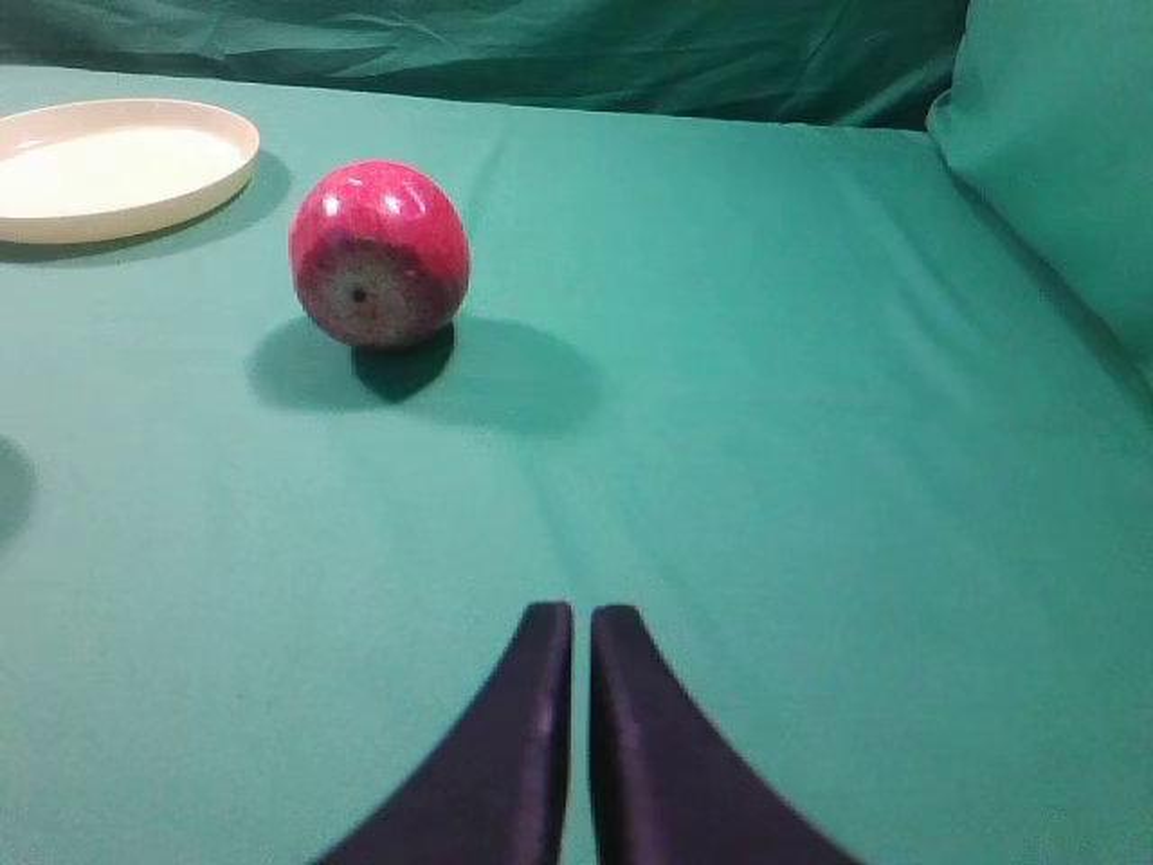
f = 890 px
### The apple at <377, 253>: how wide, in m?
0.075 m.

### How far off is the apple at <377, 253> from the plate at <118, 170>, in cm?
29.0 cm.

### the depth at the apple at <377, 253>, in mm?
362 mm.

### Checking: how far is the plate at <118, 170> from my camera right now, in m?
0.552 m.

